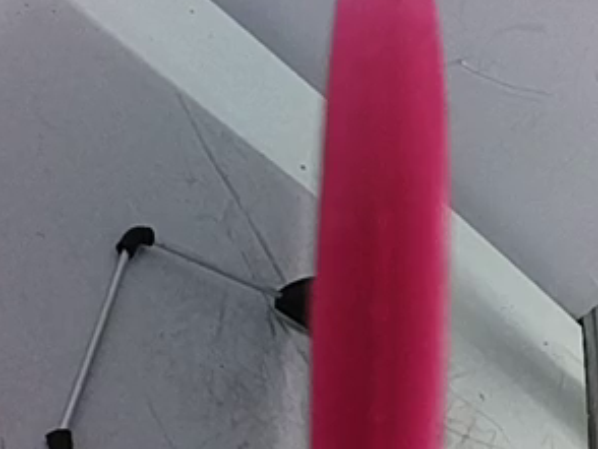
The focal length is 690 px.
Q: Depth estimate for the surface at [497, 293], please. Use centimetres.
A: The depth is 63.4 cm.
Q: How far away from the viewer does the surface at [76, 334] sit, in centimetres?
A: 32.9 cm, roughly.
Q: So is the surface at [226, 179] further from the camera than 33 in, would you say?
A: no
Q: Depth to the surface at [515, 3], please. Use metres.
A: Somewhere near 0.610 m.
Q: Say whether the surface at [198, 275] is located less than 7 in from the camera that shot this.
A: no
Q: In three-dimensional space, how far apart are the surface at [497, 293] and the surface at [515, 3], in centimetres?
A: Straight line: 27.8 cm.
